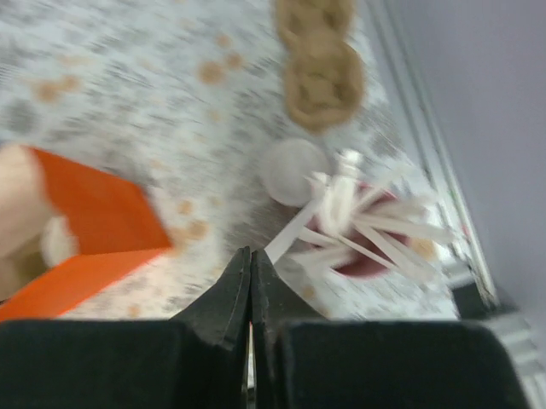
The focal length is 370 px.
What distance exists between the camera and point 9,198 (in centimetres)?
36.6

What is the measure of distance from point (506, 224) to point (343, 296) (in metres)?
0.243

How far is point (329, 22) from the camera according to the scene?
1.711 feet

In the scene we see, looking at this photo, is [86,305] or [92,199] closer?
[92,199]

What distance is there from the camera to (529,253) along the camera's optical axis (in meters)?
0.491

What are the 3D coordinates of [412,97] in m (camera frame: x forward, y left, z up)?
(0.574, -0.212, 0.163)

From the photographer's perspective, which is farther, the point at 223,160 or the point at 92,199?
the point at 223,160

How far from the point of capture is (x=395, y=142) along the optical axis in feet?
1.832

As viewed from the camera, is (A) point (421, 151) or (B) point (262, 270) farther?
(A) point (421, 151)

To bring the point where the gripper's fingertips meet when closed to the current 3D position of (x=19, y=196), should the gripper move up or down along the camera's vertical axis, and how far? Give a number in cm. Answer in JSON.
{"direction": "up", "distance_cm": 2.9}

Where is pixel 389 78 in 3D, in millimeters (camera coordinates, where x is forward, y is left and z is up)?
(573, -177, 192)

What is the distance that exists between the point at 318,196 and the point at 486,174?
303 mm

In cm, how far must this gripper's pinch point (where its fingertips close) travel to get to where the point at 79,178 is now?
28.3

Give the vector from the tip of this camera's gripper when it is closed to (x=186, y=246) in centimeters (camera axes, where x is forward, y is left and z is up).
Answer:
(39.9, 12.2, -4.3)

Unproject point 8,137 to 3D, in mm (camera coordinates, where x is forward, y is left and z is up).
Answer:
(559, 419, 106)

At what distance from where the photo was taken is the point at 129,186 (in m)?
0.496

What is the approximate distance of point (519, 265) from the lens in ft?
1.705

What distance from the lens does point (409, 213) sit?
369 mm

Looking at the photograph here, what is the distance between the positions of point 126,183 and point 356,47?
0.393 meters

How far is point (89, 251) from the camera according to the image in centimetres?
30.1

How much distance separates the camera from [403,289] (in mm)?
542

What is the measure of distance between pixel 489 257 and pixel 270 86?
1.388 ft

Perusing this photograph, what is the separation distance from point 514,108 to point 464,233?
0.210 meters

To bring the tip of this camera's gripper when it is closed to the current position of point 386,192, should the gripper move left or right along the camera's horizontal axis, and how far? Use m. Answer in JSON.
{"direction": "right", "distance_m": 0.129}

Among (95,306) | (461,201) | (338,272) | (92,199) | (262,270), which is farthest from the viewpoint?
(461,201)

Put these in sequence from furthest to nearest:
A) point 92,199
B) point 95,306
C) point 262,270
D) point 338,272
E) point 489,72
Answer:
point 95,306 > point 489,72 > point 338,272 > point 92,199 > point 262,270

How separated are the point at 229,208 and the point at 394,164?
0.253m
